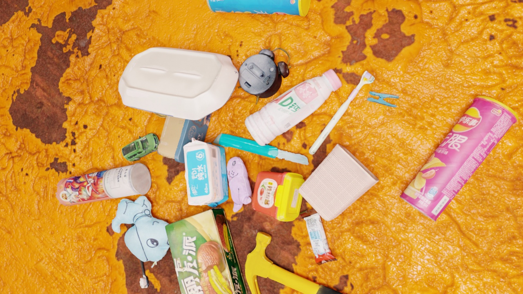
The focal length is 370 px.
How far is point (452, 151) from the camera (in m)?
0.586
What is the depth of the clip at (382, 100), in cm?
69.9
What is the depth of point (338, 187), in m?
0.629
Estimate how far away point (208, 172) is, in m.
0.733
